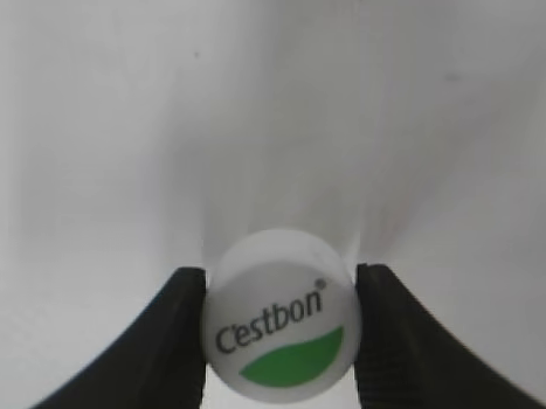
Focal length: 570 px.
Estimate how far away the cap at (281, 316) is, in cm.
10.7
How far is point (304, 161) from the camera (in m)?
0.125
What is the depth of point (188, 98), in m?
0.122
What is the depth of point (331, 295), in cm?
10.6
